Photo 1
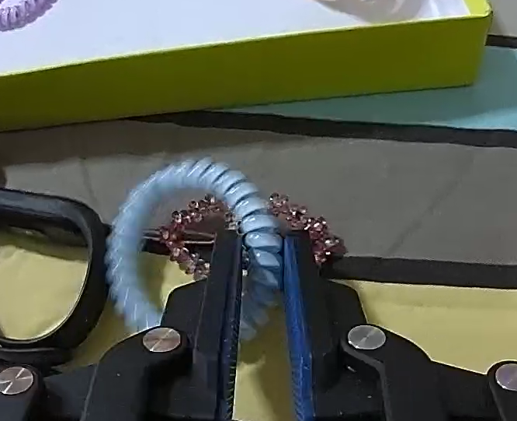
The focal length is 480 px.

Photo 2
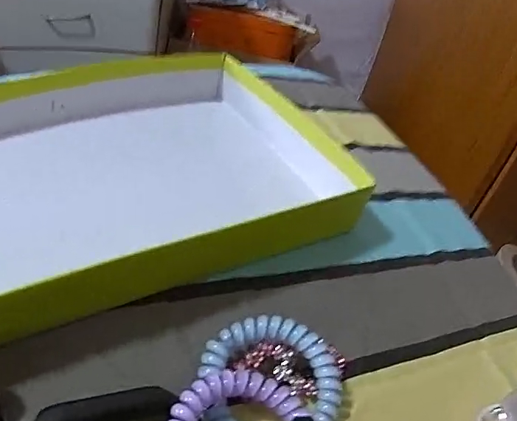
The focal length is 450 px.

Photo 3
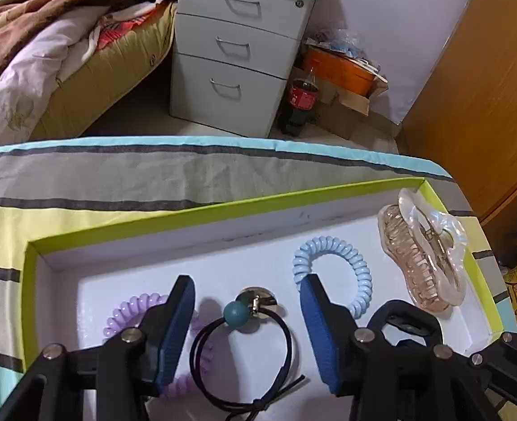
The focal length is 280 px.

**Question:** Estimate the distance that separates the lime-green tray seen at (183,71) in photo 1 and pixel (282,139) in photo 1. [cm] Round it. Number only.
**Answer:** 4

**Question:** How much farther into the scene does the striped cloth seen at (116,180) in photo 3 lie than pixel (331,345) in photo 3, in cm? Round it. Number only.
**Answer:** 9

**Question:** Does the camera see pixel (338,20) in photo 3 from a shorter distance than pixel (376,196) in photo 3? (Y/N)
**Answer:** N

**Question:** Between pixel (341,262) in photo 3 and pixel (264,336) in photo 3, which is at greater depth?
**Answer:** pixel (341,262) in photo 3

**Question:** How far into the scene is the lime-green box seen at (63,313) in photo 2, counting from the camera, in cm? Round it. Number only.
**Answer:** 15

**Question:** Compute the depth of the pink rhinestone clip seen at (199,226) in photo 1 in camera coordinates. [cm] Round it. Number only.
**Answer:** 14

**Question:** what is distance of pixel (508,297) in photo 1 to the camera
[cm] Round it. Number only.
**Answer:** 12

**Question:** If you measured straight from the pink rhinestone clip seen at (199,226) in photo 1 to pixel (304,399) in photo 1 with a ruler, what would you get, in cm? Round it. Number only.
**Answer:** 7

